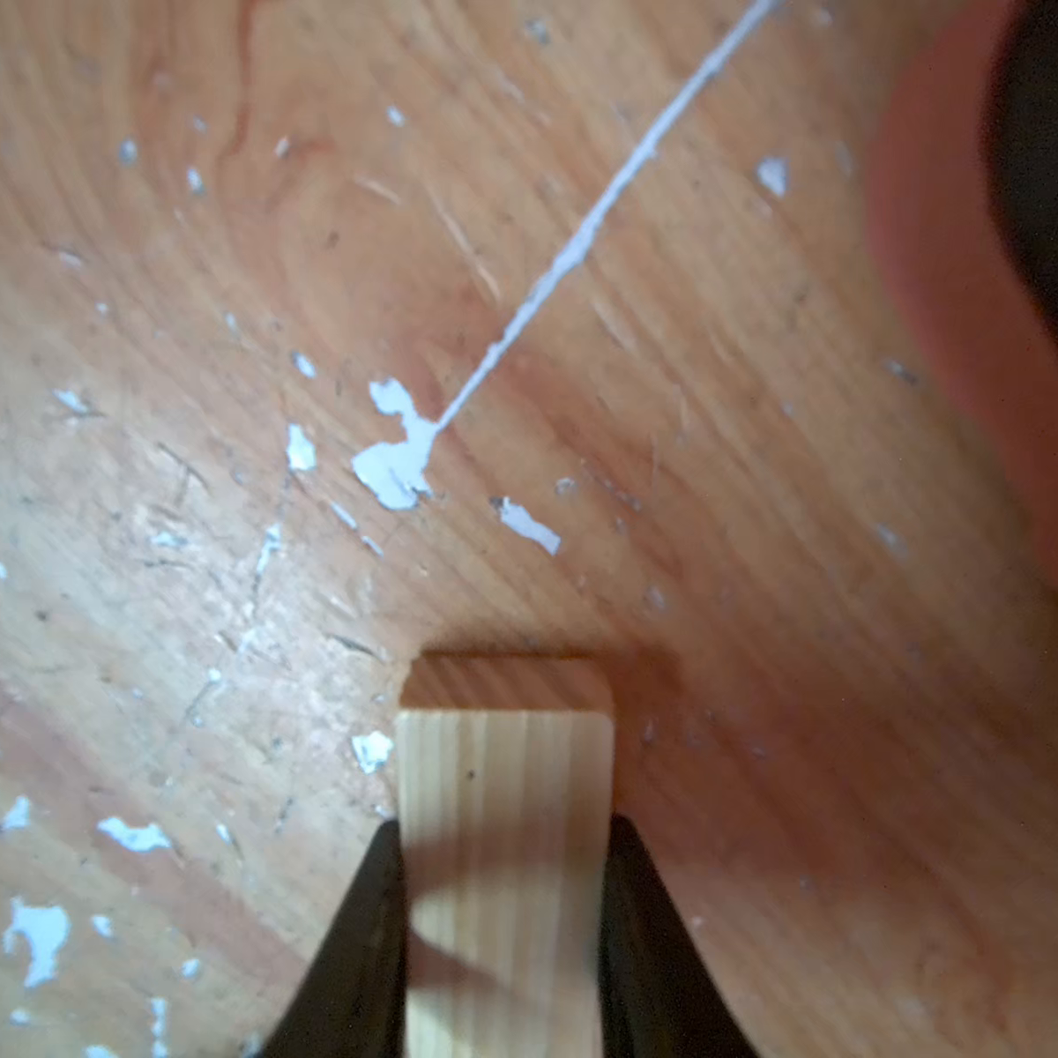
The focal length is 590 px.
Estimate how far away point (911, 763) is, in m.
0.10
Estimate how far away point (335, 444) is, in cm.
8.8
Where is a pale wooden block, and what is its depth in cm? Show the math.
Position in the image: (503, 733)
Opposite edges: (405, 857), (604, 857)
Span in pixels = 604 - 405 = 199 px
True span ≈ 2.7 cm
Depth = focal length × true span / span in pixels = 590 × 2.7 / 199 = 8.0 cm
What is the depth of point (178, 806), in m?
0.10
